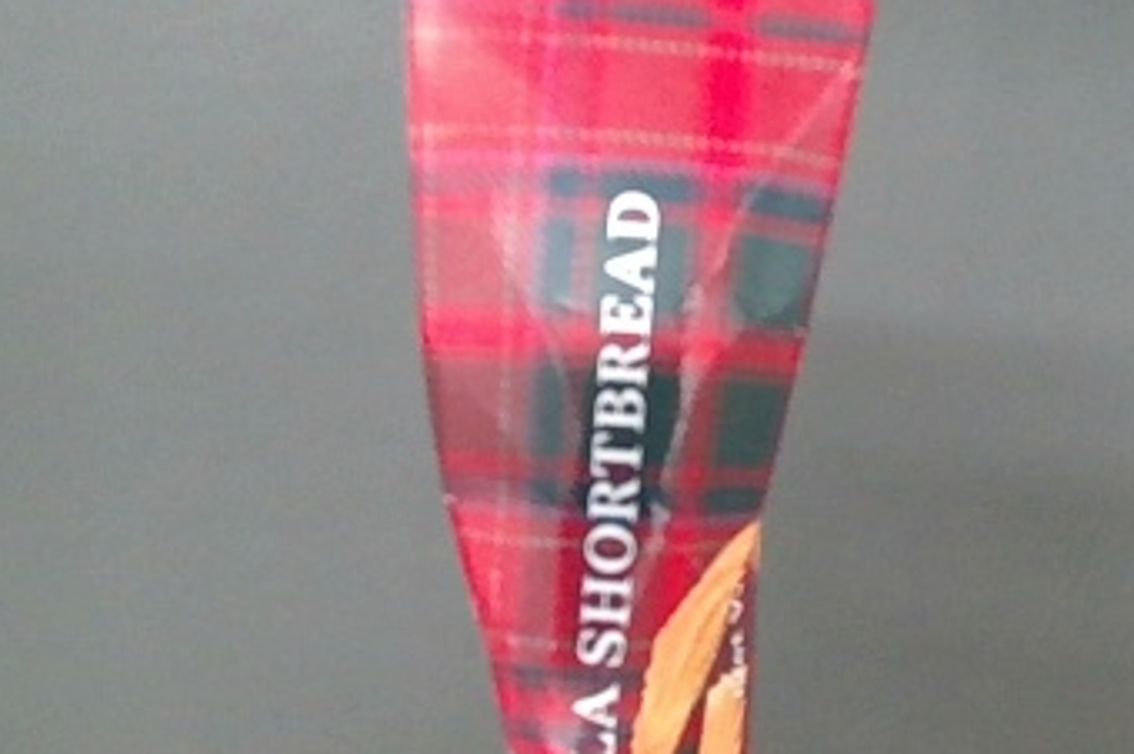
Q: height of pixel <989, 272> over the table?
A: 0 cm.
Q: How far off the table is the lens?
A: 55 cm.
